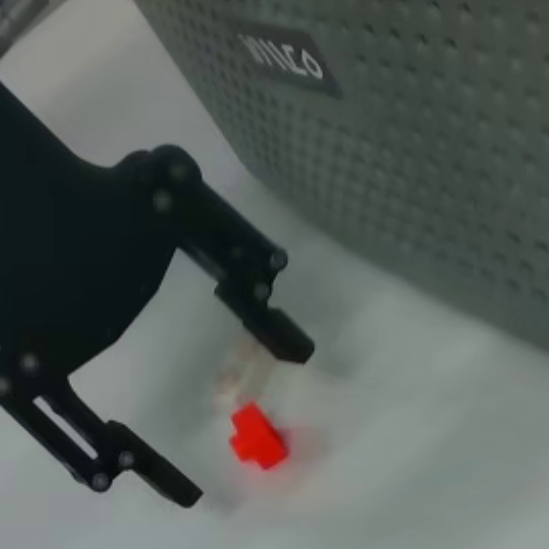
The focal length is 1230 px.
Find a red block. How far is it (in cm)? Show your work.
Pixel: (260, 433)
Opposite edges: (232, 413), (277, 466)
Apparent span = √((277 - 232)² + (466 - 413)²) = 70 px
Actual span ≈ 2.4 cm
Depth = focal length · actual span / apparent span = 1230 · 2.4 / 70 = 42.2 cm
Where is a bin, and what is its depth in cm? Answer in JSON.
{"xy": [539, 123], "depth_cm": 26.7}
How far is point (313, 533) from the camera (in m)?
0.38
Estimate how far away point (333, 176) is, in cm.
39.2
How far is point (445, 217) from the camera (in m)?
0.34
